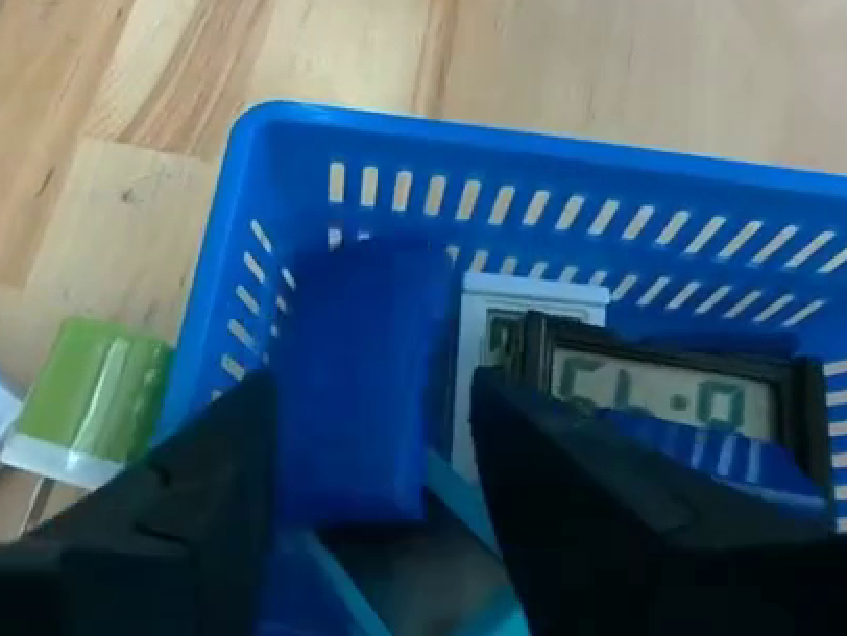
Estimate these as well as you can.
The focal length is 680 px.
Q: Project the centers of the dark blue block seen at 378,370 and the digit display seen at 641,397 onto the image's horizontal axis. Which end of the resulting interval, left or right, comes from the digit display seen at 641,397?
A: right
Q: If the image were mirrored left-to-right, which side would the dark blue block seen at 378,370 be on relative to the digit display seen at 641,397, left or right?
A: right
